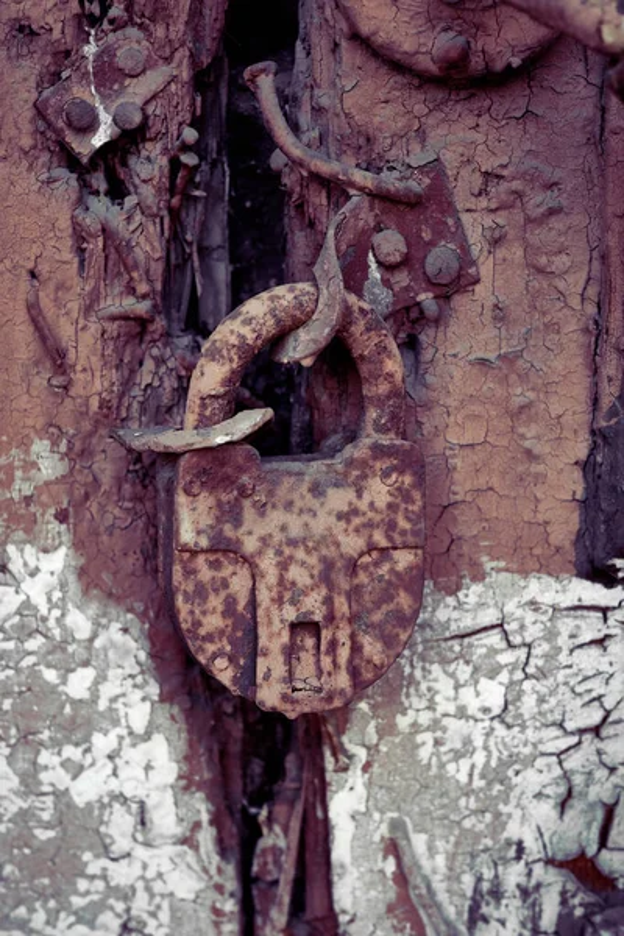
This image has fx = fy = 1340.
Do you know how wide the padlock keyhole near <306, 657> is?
8 millimeters
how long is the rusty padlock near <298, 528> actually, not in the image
114 millimeters
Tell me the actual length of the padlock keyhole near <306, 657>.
19 millimeters
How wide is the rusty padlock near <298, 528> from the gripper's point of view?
65 millimeters
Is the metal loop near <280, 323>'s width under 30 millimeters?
no
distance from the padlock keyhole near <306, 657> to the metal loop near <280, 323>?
89 millimeters
